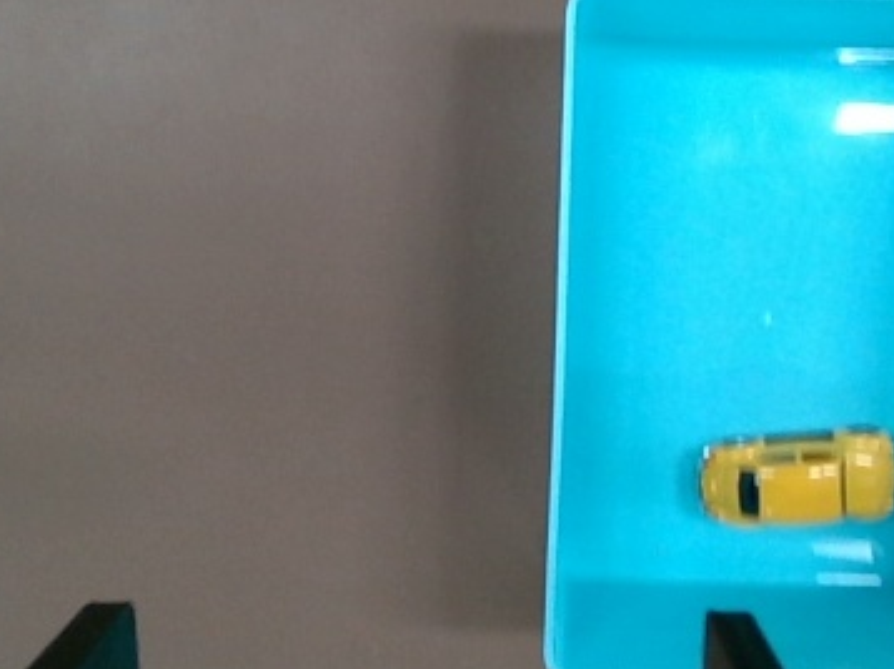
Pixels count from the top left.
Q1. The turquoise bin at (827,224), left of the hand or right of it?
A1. right

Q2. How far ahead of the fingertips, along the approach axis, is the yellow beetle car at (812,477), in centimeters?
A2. 33.8

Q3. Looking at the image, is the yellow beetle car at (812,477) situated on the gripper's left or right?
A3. right

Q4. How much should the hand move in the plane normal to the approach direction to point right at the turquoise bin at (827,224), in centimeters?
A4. right by 19.8, up by 4.7

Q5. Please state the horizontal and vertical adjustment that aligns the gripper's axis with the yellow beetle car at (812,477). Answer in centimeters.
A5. right by 18.3, down by 8.4

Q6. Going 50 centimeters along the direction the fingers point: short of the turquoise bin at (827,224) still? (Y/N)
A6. N

